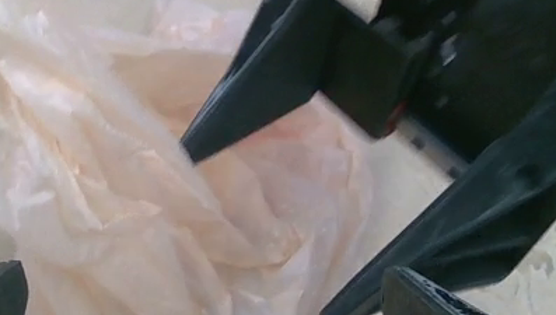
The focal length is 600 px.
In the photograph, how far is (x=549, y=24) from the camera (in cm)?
18.8

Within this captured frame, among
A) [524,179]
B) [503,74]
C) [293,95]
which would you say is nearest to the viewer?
[524,179]

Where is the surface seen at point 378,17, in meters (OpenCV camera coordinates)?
(0.039, -0.055, 0.243)

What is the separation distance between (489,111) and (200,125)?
0.343 feet

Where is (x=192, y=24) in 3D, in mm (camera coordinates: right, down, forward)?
(-75, -115, 522)

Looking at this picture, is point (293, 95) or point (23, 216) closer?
point (23, 216)

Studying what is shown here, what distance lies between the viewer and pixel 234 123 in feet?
0.799

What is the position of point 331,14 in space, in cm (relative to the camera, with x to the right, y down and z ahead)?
(2.1, -5.7, 24.3)

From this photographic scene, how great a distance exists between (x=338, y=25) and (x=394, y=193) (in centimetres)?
28.8

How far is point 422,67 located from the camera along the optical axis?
238mm

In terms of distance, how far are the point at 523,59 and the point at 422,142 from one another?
2.44 inches

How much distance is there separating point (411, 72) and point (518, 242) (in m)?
0.074

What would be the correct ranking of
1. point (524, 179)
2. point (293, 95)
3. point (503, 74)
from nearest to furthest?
point (524, 179)
point (503, 74)
point (293, 95)

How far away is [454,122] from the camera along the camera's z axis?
236 mm

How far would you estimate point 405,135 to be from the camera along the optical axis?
259 millimetres

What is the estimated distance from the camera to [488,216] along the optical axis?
18.3 centimetres

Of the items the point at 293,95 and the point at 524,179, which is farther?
the point at 293,95

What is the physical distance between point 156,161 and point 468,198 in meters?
0.105

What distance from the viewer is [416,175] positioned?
53.1 centimetres

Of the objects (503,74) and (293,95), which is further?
(293,95)

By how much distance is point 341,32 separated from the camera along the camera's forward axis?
0.823ft

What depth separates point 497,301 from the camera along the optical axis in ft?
1.635

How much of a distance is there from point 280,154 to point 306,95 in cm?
14.7
